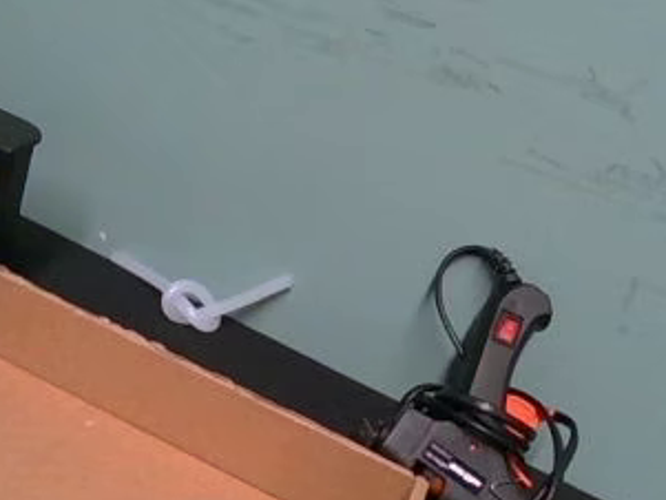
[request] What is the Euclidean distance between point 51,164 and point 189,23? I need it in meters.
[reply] I get 0.115m.
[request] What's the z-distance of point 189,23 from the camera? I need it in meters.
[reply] Somewhere near 0.417m.
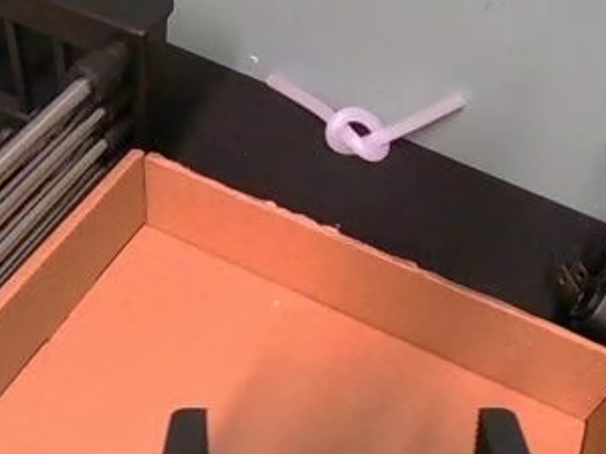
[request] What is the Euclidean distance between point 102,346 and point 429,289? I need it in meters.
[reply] I get 0.119m.
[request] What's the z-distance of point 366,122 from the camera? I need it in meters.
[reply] Somewhere near 0.374m.
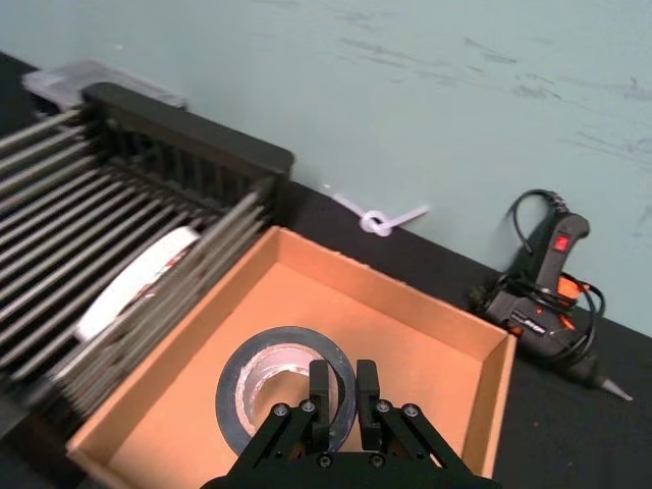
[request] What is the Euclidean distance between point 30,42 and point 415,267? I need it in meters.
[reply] I get 0.605m.
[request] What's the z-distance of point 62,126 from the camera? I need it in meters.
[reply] Somewhere near 0.355m.
